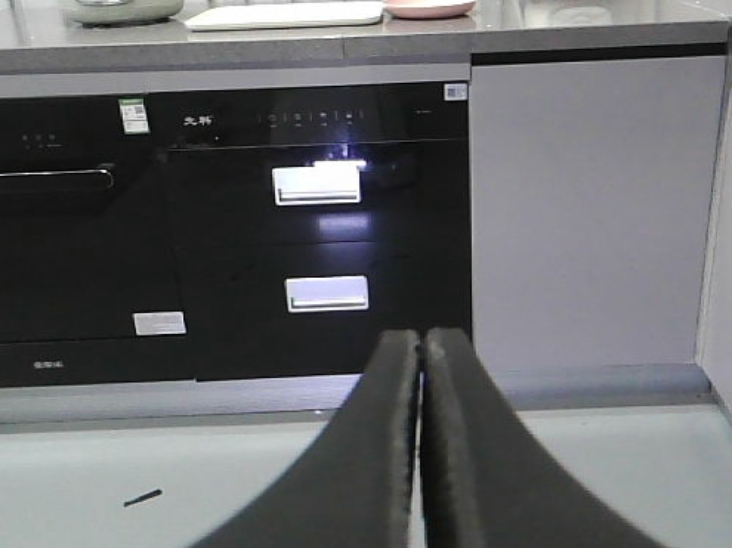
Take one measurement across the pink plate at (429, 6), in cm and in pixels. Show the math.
True size ~ 18.0 cm
Opposite edges: (385, 6), (473, 6)
Size in the image = 473 - 385 = 88 px
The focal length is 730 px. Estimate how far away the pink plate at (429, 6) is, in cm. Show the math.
Depth = focal length * true size / size in the image = 730 * 18.0 / 88 = 149.3 cm
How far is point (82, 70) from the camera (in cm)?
130.6
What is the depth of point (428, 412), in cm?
9.7
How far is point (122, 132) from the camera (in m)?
1.358
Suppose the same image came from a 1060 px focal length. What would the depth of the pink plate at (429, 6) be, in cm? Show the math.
Depth = focal length * true size / size in the image = 1060 * 18.0 / 88 = 216.8 cm
